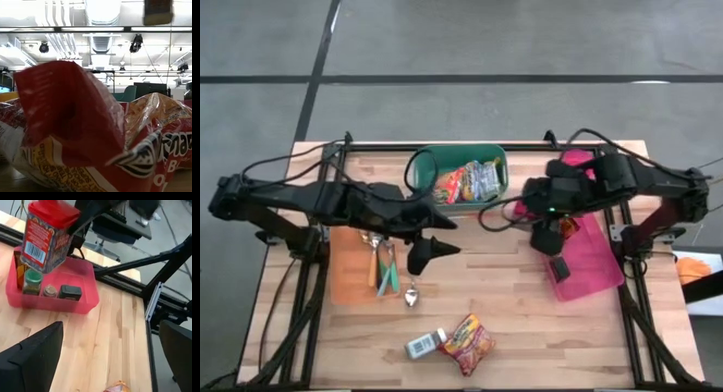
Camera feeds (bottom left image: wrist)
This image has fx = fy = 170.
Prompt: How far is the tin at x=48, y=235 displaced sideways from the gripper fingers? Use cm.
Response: Left: 6.7 cm.

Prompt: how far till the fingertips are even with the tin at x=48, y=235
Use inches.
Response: Around 4.6 in.

